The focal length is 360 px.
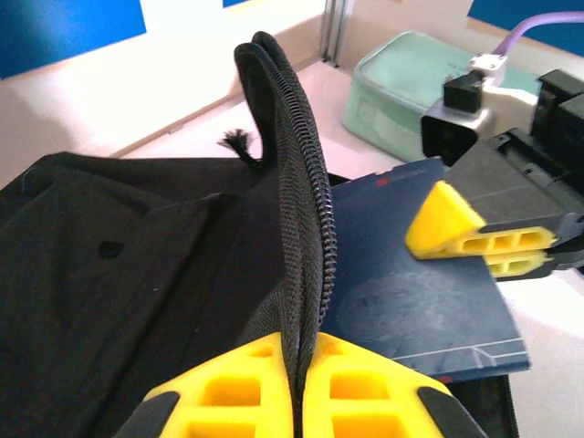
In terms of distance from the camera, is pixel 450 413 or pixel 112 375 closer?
pixel 450 413

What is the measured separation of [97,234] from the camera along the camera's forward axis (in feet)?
1.01

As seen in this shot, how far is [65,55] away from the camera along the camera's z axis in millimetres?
383

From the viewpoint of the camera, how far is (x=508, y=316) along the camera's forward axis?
0.14m

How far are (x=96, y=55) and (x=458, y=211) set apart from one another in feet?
1.40

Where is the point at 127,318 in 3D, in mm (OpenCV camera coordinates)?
(-127, 77, 274)

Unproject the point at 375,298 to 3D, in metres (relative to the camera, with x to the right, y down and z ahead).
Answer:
(0.040, 0.038, 0.171)

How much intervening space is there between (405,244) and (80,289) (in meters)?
0.24

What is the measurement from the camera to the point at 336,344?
0.271 ft

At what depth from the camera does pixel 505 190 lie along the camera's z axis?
6.53 inches

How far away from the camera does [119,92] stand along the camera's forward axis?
0.45 m

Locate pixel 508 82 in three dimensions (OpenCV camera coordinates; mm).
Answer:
(313, -197, 515)

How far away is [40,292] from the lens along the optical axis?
271 mm

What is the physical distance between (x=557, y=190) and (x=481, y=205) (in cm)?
3.4

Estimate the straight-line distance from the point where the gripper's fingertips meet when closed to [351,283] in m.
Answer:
0.09

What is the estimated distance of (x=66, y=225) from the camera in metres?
0.30

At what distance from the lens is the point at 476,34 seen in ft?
1.89

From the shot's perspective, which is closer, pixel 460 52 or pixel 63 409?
pixel 63 409

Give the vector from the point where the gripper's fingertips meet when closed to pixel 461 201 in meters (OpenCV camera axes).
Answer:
(0.078, -0.043, 0.075)

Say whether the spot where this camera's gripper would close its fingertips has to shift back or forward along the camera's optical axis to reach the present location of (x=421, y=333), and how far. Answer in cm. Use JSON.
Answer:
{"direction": "forward", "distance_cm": 5.8}

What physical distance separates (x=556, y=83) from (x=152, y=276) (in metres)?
0.29

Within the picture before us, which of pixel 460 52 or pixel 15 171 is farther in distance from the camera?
pixel 460 52

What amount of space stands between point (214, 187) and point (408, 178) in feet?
0.75

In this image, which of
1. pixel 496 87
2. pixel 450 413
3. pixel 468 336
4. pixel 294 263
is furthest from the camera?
pixel 496 87

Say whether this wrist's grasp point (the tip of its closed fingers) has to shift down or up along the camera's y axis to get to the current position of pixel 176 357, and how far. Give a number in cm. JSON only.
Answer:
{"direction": "down", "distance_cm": 6.9}

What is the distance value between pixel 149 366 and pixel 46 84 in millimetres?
324

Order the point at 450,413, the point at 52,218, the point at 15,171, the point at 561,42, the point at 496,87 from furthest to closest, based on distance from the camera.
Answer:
1. the point at 561,42
2. the point at 15,171
3. the point at 52,218
4. the point at 496,87
5. the point at 450,413
